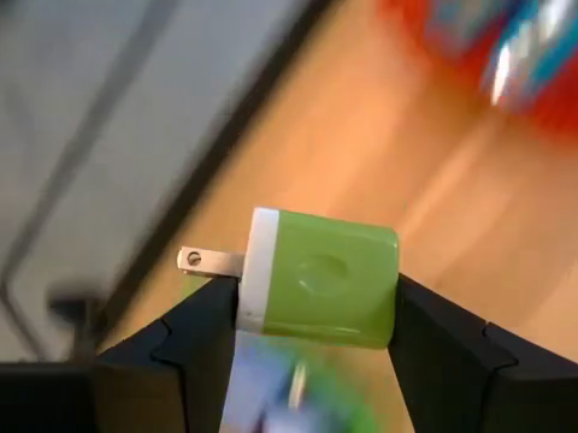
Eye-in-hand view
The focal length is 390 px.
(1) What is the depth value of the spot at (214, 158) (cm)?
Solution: 33.4 centimetres.
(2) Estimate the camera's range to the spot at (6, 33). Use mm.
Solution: 2057 millimetres.
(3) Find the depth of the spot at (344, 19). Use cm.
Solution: 32.5 centimetres.
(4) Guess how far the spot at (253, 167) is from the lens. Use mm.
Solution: 334 millimetres.
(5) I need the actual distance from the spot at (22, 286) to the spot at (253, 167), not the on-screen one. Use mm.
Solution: 1782 millimetres.
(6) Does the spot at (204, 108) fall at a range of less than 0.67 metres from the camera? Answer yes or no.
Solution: No.
